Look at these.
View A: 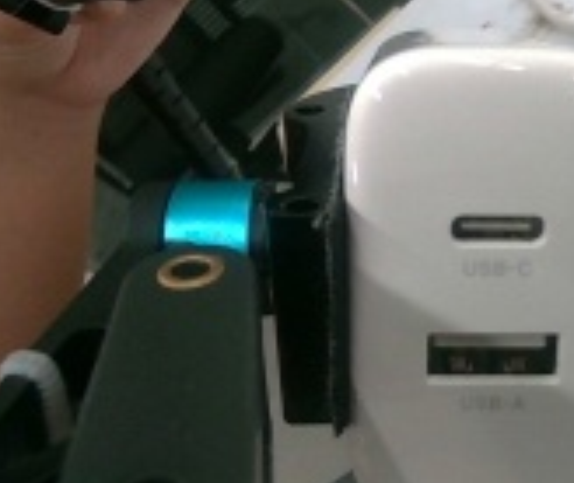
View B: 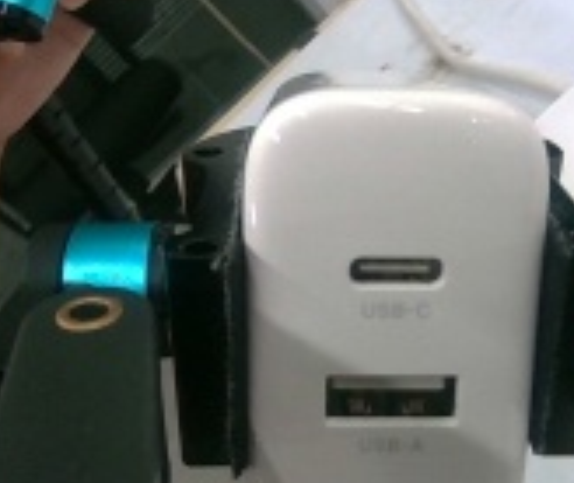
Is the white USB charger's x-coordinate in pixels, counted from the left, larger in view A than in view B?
Yes
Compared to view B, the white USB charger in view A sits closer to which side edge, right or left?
Right
